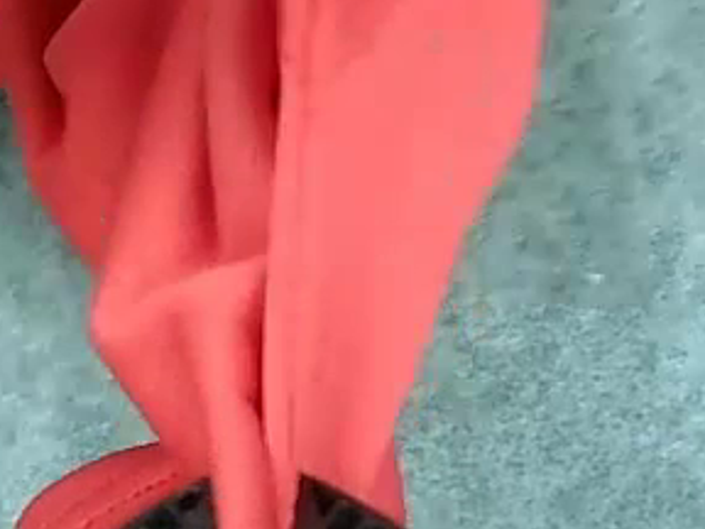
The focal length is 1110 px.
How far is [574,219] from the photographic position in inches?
8.83

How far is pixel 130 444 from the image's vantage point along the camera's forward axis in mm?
237

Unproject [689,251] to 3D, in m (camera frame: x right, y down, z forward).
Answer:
(0.068, -0.003, 0.228)

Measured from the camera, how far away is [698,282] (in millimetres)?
231

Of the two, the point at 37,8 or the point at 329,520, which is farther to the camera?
the point at 37,8

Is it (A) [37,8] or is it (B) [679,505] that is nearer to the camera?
(A) [37,8]

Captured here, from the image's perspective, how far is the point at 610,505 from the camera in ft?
0.819

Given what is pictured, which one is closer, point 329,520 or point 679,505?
point 329,520

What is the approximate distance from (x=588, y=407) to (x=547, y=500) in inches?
0.96

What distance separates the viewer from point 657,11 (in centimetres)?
21.1

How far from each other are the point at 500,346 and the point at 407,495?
0.041 metres

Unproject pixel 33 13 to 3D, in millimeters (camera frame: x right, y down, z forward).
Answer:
(-52, -40, 181)

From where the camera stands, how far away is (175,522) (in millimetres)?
120

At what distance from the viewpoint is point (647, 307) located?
0.762 feet

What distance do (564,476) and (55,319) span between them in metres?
0.115

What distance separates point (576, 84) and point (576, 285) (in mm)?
41

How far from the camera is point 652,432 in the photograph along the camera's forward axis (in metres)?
0.243
